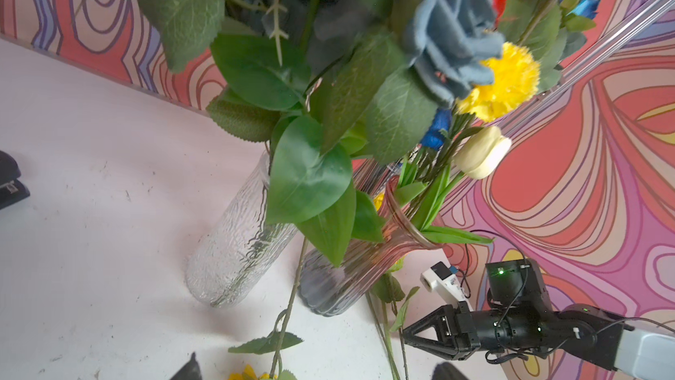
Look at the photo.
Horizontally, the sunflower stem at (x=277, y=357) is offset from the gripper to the left.
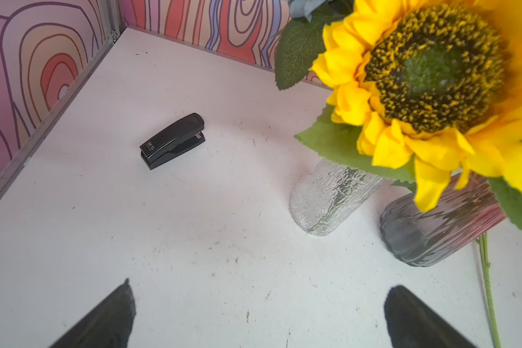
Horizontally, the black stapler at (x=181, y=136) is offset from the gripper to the left.
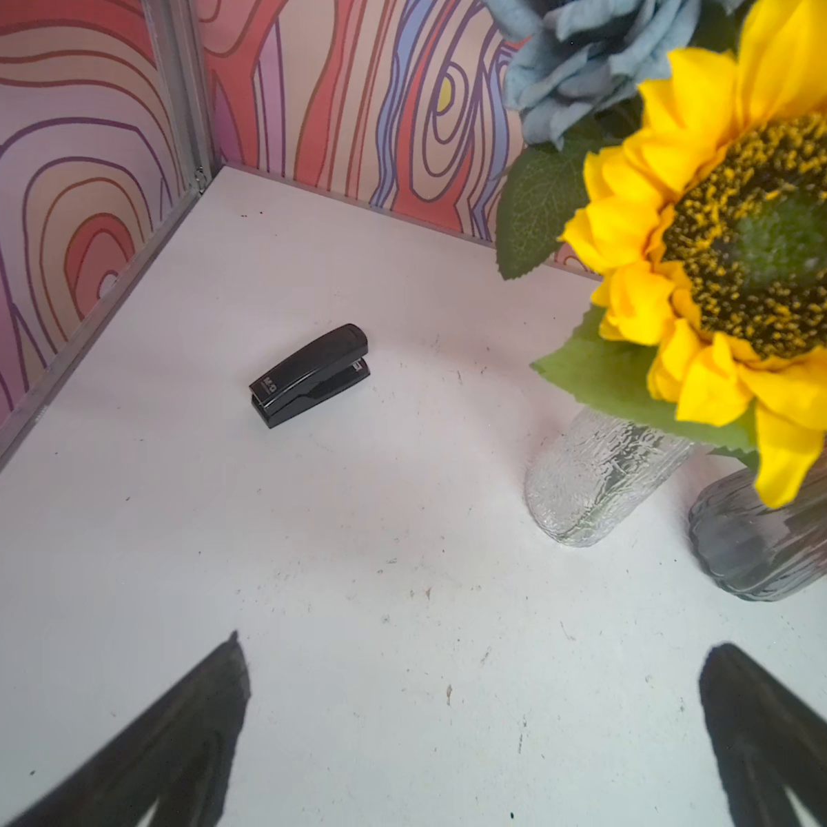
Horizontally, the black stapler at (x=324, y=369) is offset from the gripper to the left.
